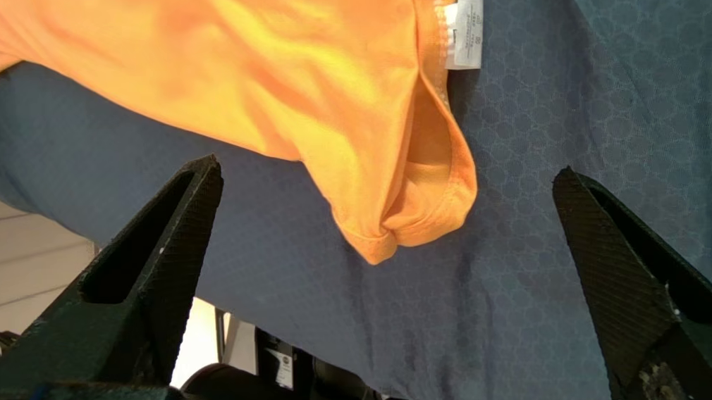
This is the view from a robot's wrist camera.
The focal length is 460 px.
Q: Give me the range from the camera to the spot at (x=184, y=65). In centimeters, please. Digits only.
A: 25.9
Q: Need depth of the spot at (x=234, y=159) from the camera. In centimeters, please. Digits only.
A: 27.3
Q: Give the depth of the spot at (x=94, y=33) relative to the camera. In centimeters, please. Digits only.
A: 29.8
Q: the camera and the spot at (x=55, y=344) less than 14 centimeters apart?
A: yes
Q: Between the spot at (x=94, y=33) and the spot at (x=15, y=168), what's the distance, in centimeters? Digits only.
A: 22.7
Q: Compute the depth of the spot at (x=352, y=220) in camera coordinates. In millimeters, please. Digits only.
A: 175
